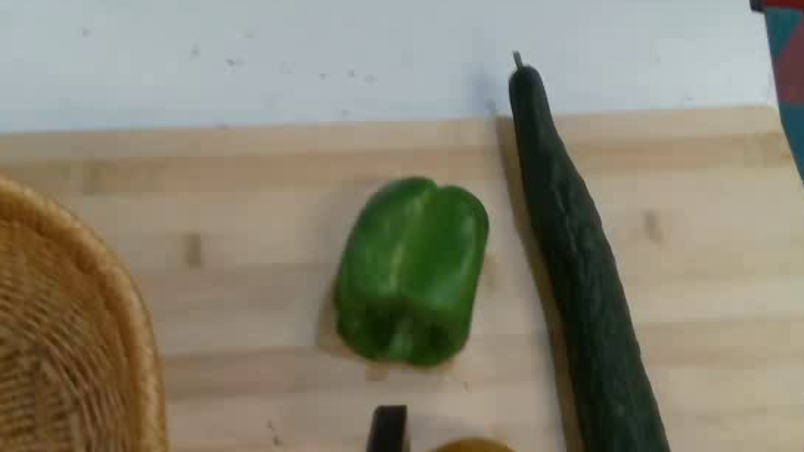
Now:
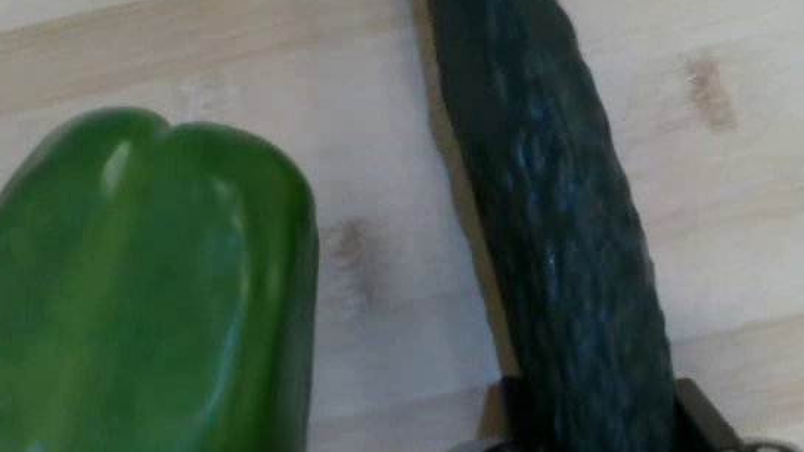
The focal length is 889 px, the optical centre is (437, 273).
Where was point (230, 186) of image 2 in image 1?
[469, 208]
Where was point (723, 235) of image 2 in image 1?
[656, 285]
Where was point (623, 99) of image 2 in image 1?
[614, 223]
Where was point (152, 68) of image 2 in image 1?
[397, 179]
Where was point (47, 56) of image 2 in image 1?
[348, 167]
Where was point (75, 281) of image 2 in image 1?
[410, 230]
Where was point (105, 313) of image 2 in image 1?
[421, 242]
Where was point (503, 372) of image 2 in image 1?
[552, 328]
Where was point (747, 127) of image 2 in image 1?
[669, 242]
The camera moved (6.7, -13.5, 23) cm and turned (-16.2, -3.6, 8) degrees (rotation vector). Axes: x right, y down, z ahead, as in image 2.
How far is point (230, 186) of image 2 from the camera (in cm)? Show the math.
Match in image 1: (469, 208)
Lens distortion: small
With the camera's turn undone = (469, 208) rotated by (16.2, 3.6, -8) degrees = (501, -66)
Parallax in x = 501 − 230 = 271 px
Pixels from centre = 501 − 437 = 64 px
Depth = (focal length × move right − pixels from centre × move ahead) ÷ parallax = (889 × 6.7 − 64 × 23) ÷ 271 = (5956.3 − 1472) ÷ 271 = 4484.3 ÷ 271 = 16.5 cm
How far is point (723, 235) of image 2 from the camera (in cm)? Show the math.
Match in image 1: (656, 285)
Lens distortion: small
With the camera's turn undone = (656, 285) rotated by (16.2, 3.6, -8) degrees = (708, -11)
Parallax in y = -11 − 235 = -246 px
Pixels from centre = -11 − 273 = -284 px
Depth = (focal length × move down − pixels from centre × move ahead) ÷ parallax = (889 × (-13.5) − (-284) × 23) ÷ (-246) = (-12001.5 − (-6532)) ÷ (-246) = -5469.5 ÷ (-246) = 22.2 cm
